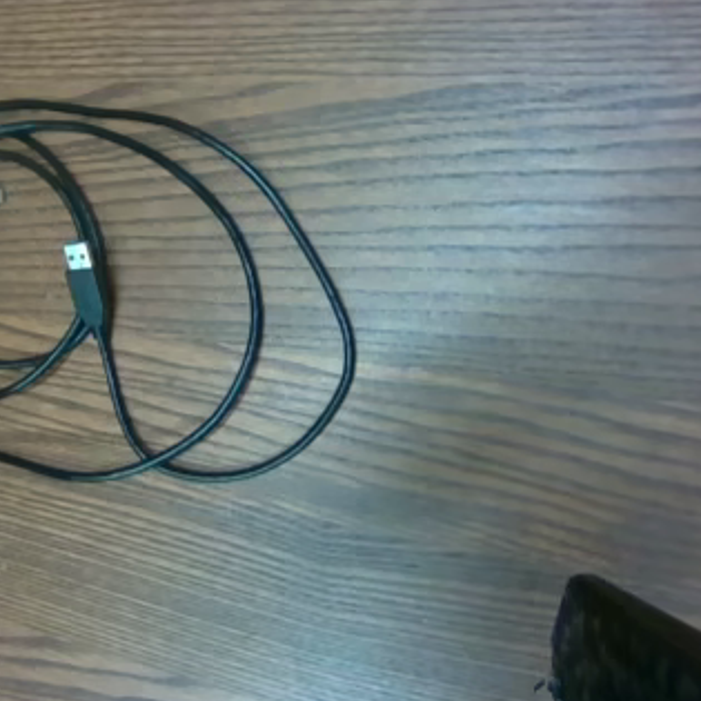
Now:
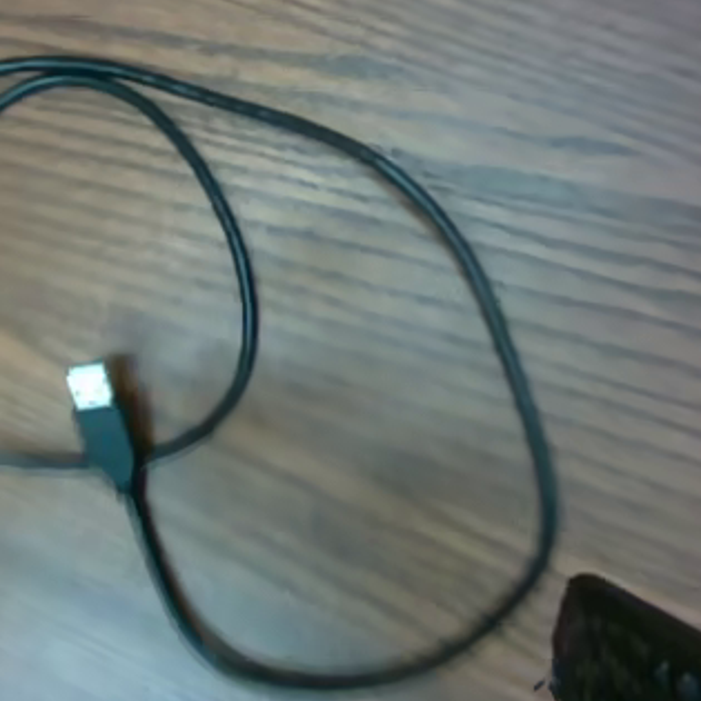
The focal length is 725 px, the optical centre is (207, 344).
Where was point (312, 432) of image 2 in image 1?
[151, 325]
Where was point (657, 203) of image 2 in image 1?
[313, 110]
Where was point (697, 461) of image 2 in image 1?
[389, 268]
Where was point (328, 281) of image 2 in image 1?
[135, 225]
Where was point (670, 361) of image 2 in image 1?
[352, 208]
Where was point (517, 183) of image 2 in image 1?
[227, 127]
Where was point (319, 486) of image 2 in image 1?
[164, 358]
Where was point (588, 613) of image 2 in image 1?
on the gripper
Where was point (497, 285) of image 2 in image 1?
[233, 195]
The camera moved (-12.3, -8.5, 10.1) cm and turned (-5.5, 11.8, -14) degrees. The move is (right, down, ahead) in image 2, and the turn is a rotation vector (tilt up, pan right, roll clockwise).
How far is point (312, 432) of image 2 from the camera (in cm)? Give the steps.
Same point in image 1: (151, 325)
Lens distortion: small
Without the rotation = (151, 325) rotated by (5.5, -11.8, 14) degrees = (12, 221)
Disparity in x = 12 - 312 = -300 px
Pixels from centre = 12 - 207 = -195 px
Depth = (focal length · move right - pixels from centre · move ahead) / disparity = (725 · (-12.3) - (-195) · 10.1) / (-300) = (-8917.5 - (-1969.5)) / (-300) = -6948 / (-300) = 23.2 cm
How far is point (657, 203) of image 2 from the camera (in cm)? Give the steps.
Same point in image 1: (313, 110)
Lens distortion: small
Without the rotation = (313, 110) rotated by (5.5, -11.8, 14) degrees = (228, 51)
Disparity in x = 228 - 657 = -429 px
Pixels from centre = 228 - 207 = 21 px
Depth = (focal length · move right - pixels from centre · move ahead) / disparity = (725 · (-12.3) - 21 · 10.1) / (-429) = (-8917.5 - 212.1) / (-429) = -9129.6 / (-429) = 21.3 cm
